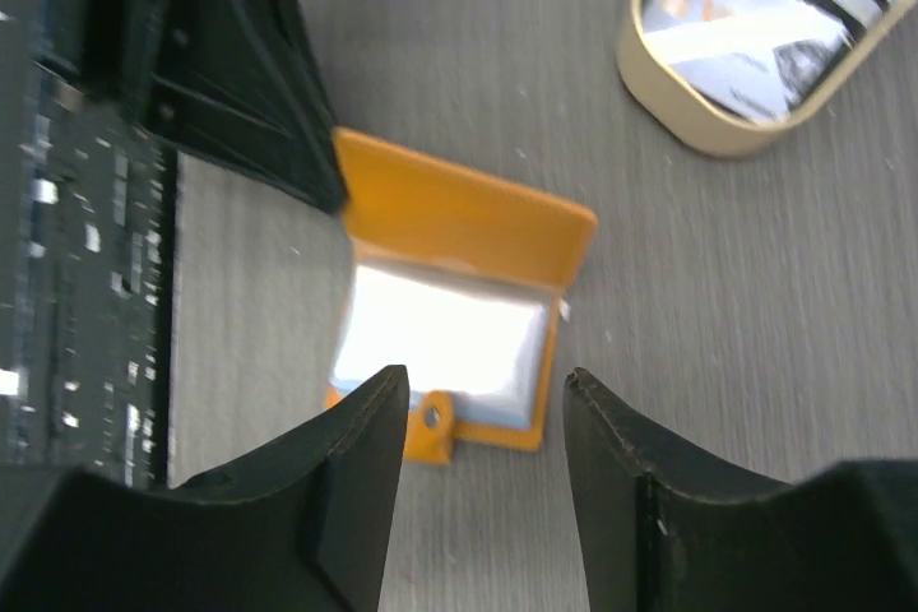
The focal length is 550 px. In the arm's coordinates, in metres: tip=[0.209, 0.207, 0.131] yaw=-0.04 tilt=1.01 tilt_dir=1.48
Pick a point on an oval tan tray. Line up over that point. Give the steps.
Oval tan tray: at (715, 133)
Spot straight below the gripper: (465, 383)
Error right in the image: about 0.117 m
Error up in the image: about 0.118 m
Image right, in the arm's axes = (cos(yaw), sin(yaw)) = (cos(-0.04), sin(-0.04)) = (0.999, -0.040)
Image up, in the arm's axes = (-sin(yaw), cos(yaw)) = (0.040, 0.999)
Move = error right * image right + error up * image up = 0.117 * (0.999, -0.040) + 0.118 * (0.040, 0.999) = (0.122, 0.113) m
Target = tip + move = (0.209, 0.207) + (0.122, 0.113) = (0.331, 0.320) m
Distance to move = sqrt(0.122^2 + 0.113^2) = 0.166 m
Lined up before the move (within 0.02 m)? 0.166 >= 0.02, so no
